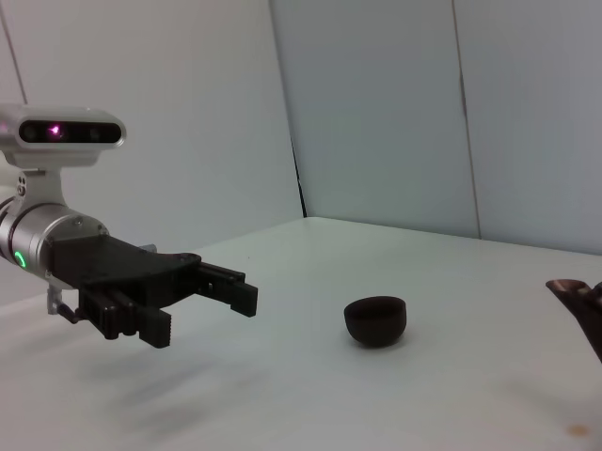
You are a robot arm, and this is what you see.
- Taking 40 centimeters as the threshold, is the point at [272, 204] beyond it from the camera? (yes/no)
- Yes.
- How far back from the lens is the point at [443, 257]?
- 68.7 centimeters.
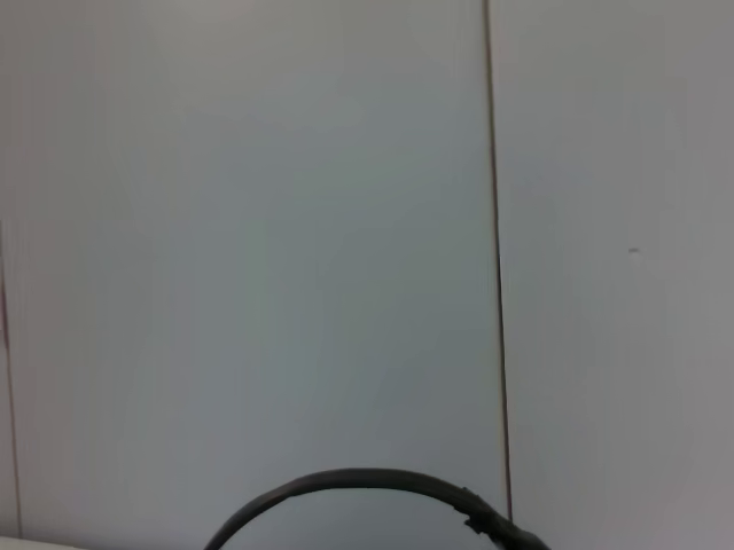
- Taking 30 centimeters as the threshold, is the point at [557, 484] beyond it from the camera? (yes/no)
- Yes.
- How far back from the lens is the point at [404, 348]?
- 45.0 centimeters.
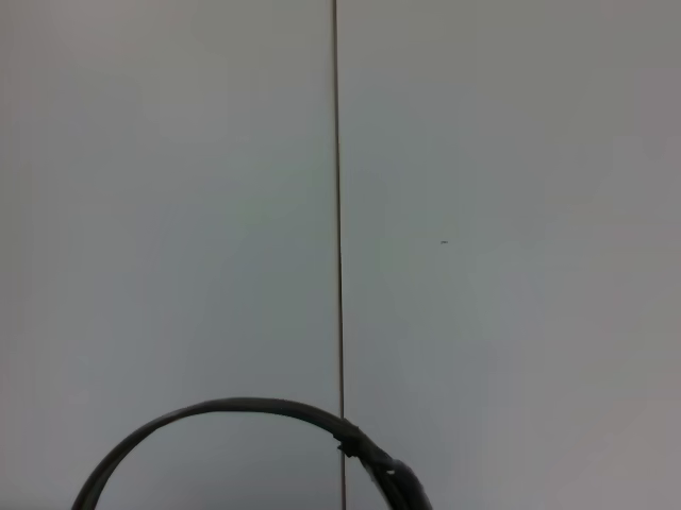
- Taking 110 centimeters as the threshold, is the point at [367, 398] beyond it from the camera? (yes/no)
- No.
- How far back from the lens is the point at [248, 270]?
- 48.1 centimeters.
